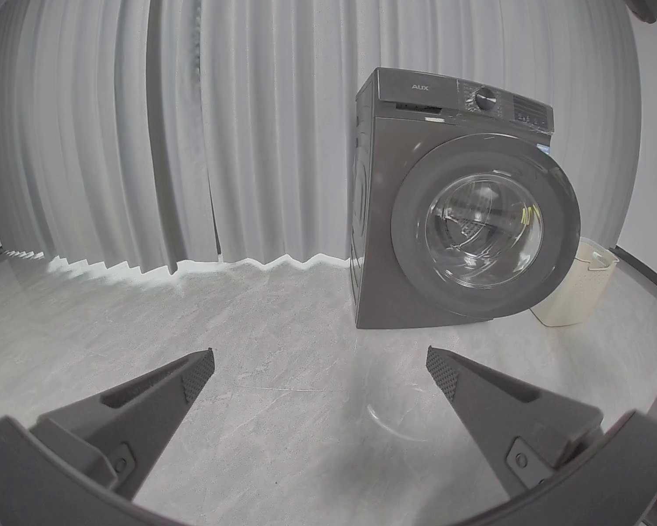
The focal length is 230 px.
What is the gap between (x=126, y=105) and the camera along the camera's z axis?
0.63 m

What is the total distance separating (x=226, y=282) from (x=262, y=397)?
659 mm

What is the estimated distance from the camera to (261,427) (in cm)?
53.9

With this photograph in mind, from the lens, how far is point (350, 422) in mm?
567

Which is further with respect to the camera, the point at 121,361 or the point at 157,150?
the point at 157,150

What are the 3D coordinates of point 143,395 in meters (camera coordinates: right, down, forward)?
(-0.056, 0.043, 0.053)

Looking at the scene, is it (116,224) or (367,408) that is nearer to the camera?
(367,408)

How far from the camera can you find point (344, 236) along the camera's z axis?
1161 millimetres

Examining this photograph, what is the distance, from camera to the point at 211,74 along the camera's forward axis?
73.0cm

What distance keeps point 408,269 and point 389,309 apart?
0.656 ft

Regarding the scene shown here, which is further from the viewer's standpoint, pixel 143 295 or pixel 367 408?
pixel 143 295

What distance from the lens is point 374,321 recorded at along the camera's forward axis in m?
0.83

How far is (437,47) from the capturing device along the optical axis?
0.71m

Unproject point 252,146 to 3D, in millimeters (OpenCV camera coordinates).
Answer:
(-344, -526, 925)

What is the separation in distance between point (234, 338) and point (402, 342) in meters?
0.62

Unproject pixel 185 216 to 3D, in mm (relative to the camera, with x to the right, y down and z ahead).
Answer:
(-725, -226, 1019)

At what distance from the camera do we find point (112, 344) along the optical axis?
67.3 cm

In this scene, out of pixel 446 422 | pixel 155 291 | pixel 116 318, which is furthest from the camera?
pixel 155 291

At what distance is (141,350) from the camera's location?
27.11 inches

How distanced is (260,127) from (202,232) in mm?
605

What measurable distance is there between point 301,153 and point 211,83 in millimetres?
536

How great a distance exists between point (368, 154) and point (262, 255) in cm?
81.8

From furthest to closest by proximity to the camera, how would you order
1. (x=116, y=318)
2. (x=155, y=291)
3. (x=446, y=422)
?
(x=155, y=291), (x=116, y=318), (x=446, y=422)
